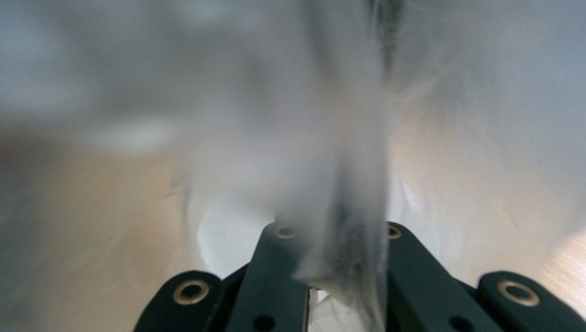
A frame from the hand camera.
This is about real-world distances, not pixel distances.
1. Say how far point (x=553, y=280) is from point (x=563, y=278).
11 millimetres.
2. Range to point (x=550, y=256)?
323 millimetres.
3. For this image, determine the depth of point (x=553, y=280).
305 millimetres.
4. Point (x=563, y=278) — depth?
306 millimetres.
